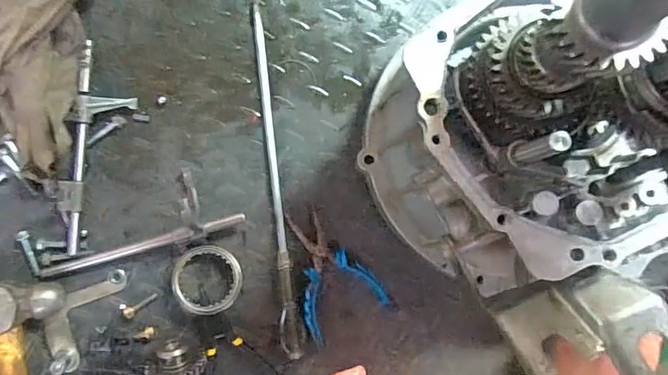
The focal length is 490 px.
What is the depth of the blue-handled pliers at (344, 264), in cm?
54.6
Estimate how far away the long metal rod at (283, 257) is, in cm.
53.5
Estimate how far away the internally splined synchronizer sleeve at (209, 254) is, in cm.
52.5
